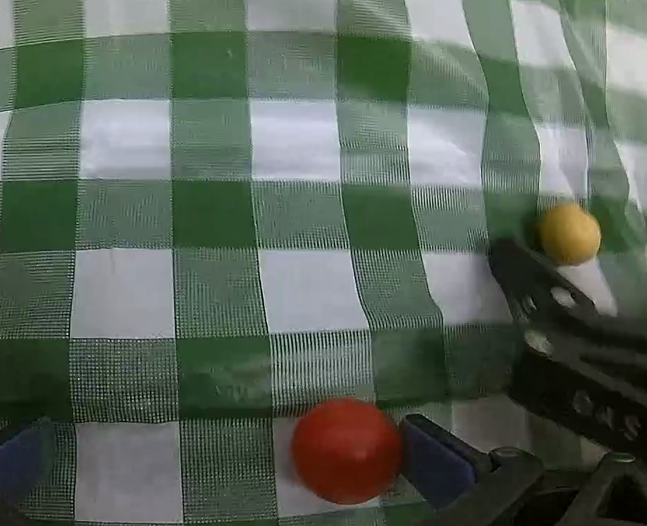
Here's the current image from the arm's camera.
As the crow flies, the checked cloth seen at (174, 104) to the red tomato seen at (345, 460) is 13.5 cm.
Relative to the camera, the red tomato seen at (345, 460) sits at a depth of 13.5 cm.
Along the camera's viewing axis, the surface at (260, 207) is 18.1 cm out.
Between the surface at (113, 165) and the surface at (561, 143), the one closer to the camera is the surface at (113, 165).
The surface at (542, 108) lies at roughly 21.5 cm from the camera.
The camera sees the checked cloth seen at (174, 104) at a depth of 17.9 cm.
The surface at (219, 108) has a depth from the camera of 18.4 cm.
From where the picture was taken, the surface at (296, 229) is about 18.1 cm away.
